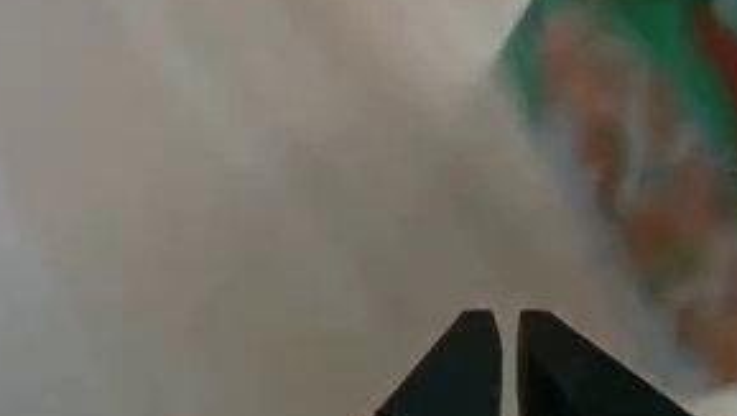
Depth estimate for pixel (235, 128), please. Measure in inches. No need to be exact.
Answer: 6
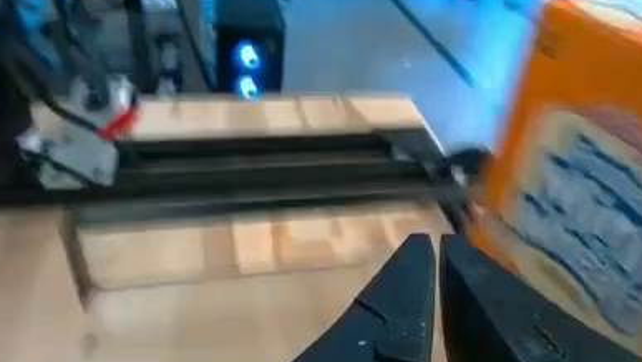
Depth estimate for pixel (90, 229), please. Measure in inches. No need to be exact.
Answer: 18
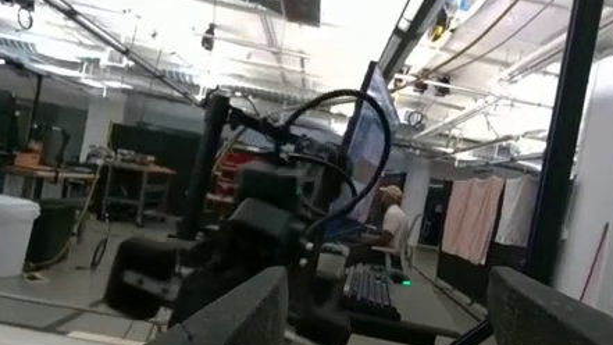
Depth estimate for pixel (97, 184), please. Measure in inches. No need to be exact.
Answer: 217
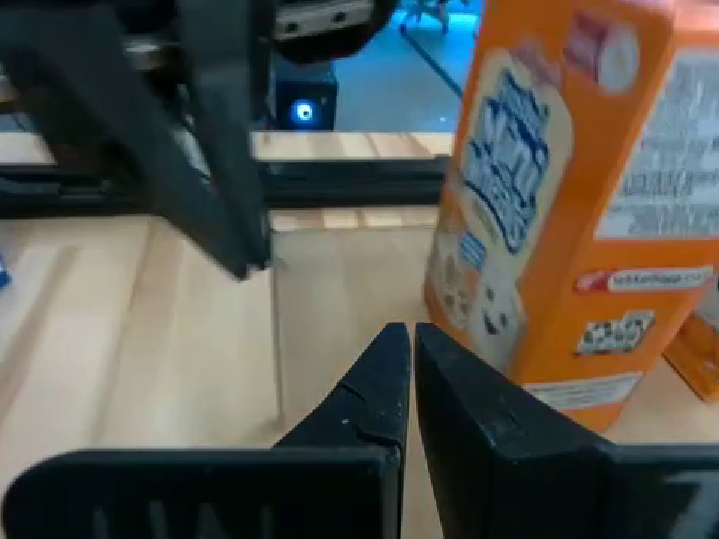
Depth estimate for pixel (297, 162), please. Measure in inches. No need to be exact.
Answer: 22
